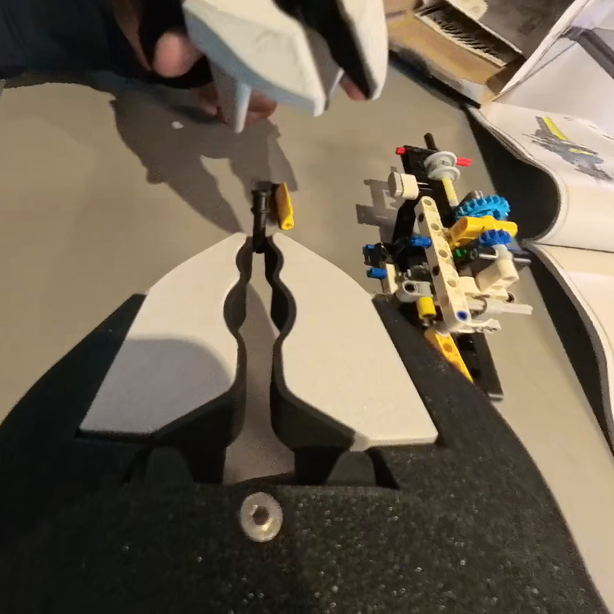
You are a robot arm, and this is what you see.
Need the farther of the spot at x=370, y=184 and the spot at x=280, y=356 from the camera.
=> the spot at x=370, y=184
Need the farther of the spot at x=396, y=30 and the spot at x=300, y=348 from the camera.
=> the spot at x=396, y=30
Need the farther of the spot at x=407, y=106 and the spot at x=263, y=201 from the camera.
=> the spot at x=407, y=106
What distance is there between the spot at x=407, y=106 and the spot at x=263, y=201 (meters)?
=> 0.234 m
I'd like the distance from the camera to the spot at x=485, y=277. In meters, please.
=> 0.173 m
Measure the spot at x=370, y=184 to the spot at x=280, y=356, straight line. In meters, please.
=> 0.197 m
